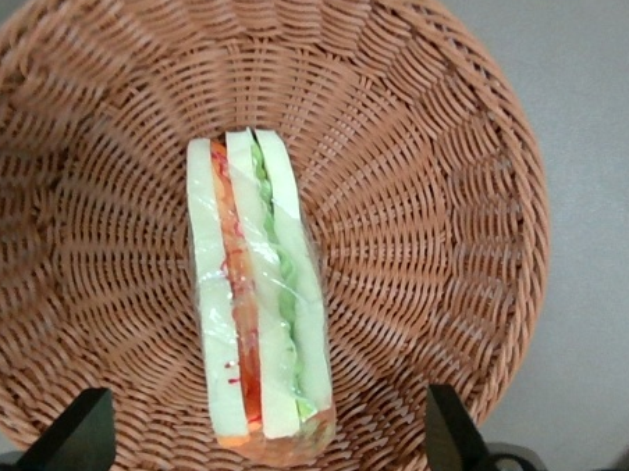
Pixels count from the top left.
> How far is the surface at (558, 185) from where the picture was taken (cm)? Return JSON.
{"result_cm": 30.6}
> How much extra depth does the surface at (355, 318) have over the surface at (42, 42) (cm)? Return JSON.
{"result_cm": 6.8}
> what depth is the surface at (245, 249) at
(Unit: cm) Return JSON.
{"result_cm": 22.7}
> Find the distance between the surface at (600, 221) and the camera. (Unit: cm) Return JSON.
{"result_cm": 31.2}
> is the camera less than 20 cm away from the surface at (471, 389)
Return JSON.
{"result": false}
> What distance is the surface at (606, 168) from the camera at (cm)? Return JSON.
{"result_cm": 30.5}
